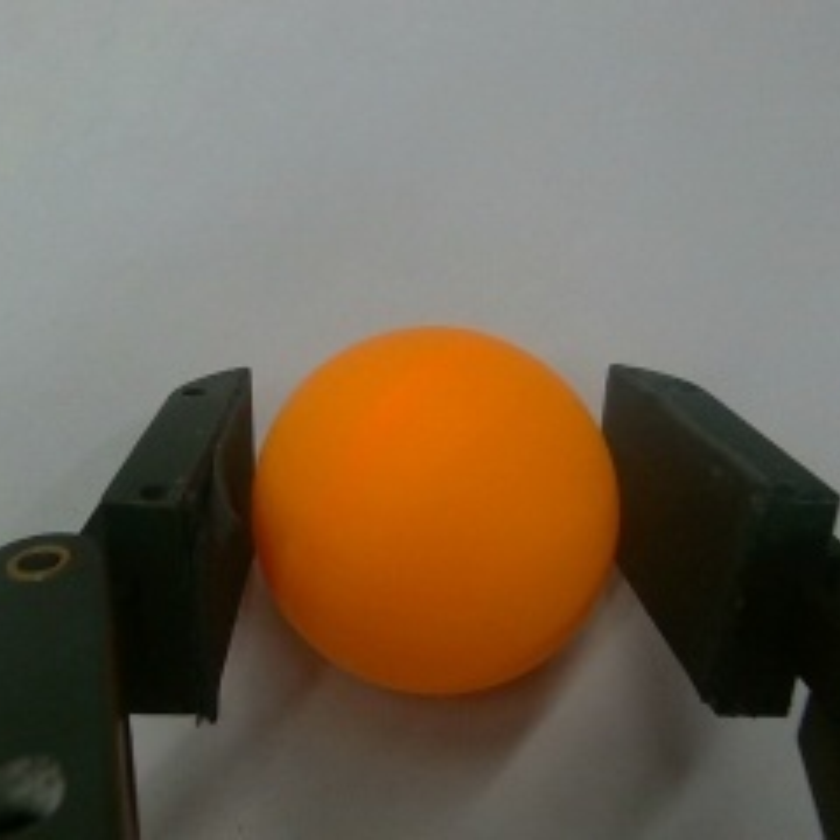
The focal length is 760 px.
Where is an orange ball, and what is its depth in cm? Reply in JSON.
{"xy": [435, 509], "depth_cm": 7.7}
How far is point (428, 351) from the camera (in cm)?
8.6
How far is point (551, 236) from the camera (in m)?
0.132
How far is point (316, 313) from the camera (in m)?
0.127
